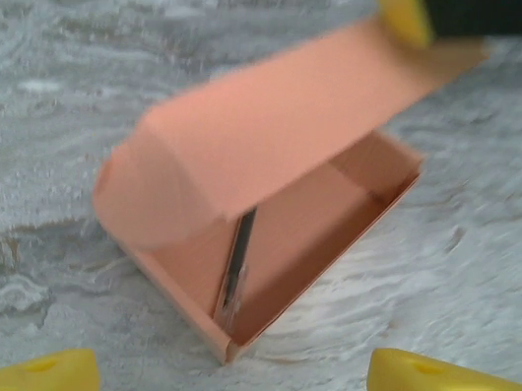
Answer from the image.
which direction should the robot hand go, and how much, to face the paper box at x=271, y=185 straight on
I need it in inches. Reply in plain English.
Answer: The offset is 0.4 inches right and 1.4 inches up.
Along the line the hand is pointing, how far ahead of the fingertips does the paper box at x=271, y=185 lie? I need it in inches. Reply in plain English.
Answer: I'd say 1.3 inches.
